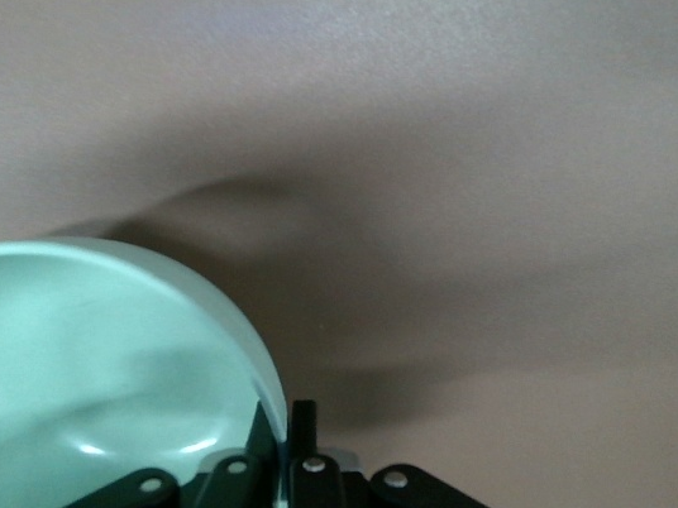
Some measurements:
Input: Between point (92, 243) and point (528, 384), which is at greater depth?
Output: point (528, 384)
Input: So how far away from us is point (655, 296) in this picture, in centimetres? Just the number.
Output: 17
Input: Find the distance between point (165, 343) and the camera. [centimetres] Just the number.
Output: 18
